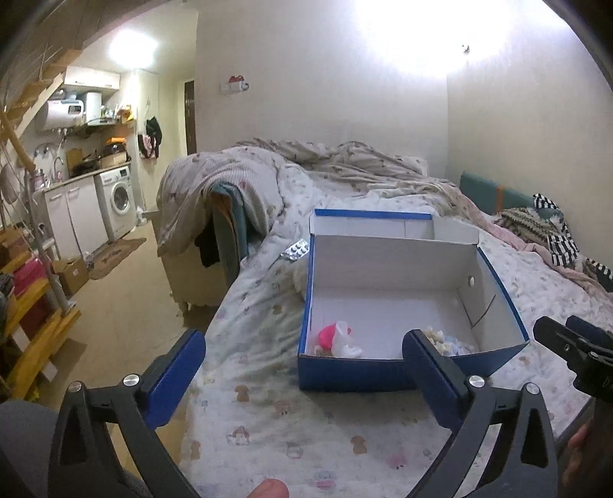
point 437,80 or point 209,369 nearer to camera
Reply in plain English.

Point 209,369 is closest.

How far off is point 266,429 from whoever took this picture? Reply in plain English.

0.247 m, roughly.

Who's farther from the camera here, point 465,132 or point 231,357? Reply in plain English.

Farther: point 465,132

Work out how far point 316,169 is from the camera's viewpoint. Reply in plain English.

Its depth is about 1.562 m.

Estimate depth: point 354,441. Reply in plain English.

It's 0.230 m away.

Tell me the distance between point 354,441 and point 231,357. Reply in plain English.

Looks like 0.231 m.

